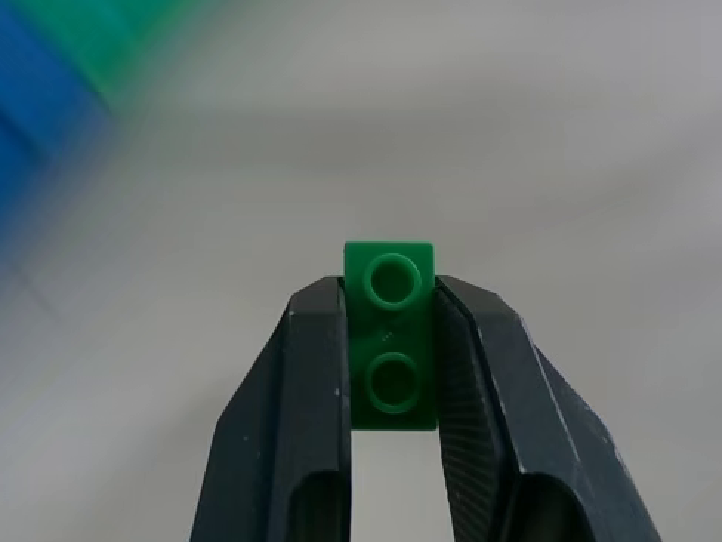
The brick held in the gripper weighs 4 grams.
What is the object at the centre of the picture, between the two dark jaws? It is a green toy building brick with two round studs.
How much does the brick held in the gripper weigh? 4 grams
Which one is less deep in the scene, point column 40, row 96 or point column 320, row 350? point column 320, row 350
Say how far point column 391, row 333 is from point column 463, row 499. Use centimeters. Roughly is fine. 3
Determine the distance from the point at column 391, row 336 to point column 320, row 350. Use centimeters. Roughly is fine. 2
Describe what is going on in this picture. A dark two-fingered gripper is holding a small green toy brick with two round, hollow studs. Behind it is a blurry, pale grey surface, with out-of-focus blue and green shapes in the top left corner.
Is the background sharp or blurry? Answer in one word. Blurry
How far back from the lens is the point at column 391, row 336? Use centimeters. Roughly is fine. 9
